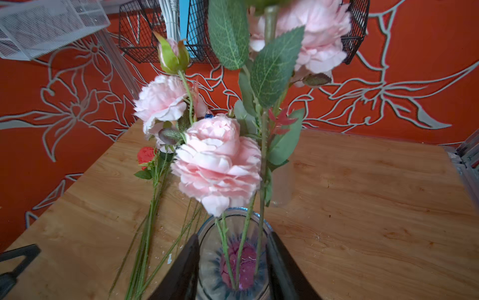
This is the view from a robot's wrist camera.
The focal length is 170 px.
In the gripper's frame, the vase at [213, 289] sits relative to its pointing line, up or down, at 12.3 centimetres down.
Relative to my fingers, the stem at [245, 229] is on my right.
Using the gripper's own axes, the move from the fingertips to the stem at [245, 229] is 1.6 centimetres right, 9.2 centimetres down and 7.8 centimetres forward.
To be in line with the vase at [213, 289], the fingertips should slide 2.0 centimetres left.
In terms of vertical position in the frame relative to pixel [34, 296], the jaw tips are further up.
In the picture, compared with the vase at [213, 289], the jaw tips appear higher.
